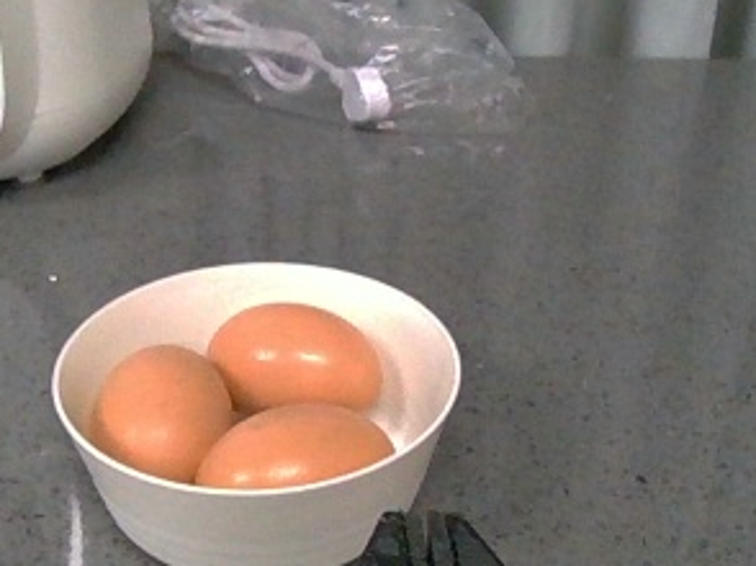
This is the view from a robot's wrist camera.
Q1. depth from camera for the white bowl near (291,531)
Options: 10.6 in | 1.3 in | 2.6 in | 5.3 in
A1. 10.6 in

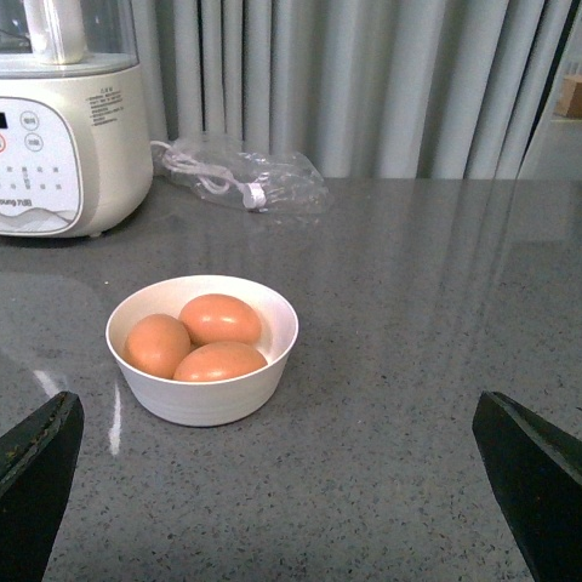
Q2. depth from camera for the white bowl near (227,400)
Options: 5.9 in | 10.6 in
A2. 10.6 in

